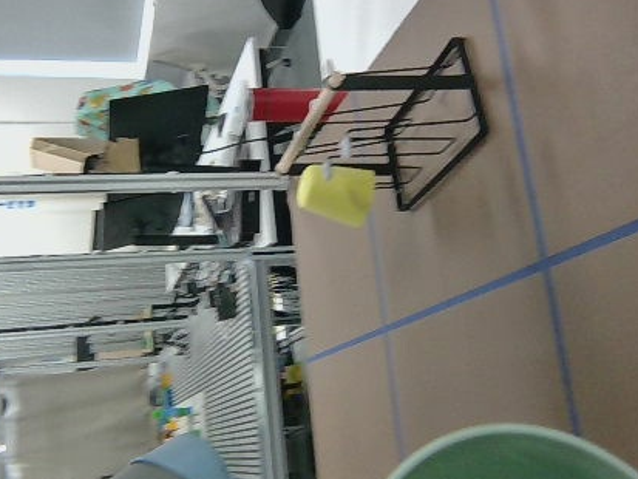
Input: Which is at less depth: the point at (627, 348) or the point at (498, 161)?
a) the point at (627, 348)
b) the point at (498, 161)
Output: a
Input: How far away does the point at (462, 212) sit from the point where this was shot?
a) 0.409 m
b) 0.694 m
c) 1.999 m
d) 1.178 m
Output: b
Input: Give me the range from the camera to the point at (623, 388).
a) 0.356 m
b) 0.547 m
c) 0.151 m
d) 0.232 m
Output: b
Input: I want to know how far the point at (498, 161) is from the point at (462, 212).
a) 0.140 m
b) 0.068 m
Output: b
